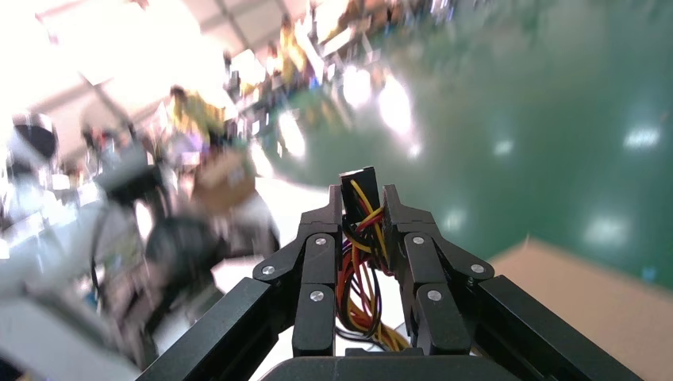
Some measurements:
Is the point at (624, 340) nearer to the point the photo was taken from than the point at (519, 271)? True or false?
True.
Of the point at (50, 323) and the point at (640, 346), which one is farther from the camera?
It would be the point at (50, 323).
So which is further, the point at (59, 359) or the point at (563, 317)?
I'd go with the point at (59, 359).
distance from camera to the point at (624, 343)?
That's 348mm.
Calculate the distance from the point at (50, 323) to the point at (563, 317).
My estimate is 2059mm.
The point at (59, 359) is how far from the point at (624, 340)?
2051mm
